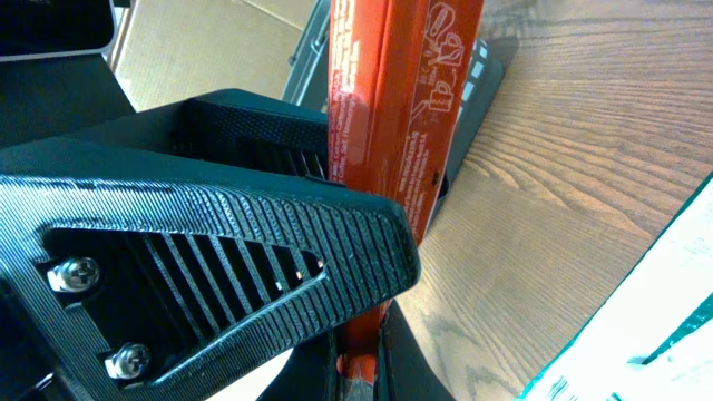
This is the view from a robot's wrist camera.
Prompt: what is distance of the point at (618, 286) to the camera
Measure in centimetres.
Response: about 30.0 cm

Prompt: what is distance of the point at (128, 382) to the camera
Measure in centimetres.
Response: about 7.6 cm

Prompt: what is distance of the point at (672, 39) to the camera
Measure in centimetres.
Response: about 33.7 cm

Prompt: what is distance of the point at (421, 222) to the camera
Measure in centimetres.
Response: about 8.0 cm

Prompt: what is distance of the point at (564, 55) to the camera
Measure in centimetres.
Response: about 45.2 cm

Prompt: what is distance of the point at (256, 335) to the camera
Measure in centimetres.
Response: about 6.8 cm

